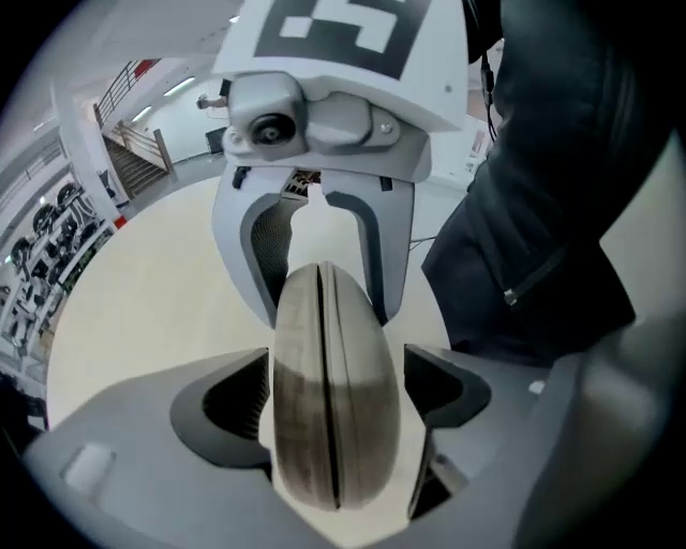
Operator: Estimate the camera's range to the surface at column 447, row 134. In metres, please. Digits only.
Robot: 0.45
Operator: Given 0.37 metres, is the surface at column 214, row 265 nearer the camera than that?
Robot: yep
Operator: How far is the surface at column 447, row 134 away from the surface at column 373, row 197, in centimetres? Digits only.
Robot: 75
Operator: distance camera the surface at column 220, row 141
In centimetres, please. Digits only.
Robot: 295
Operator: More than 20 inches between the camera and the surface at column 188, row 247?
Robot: nope
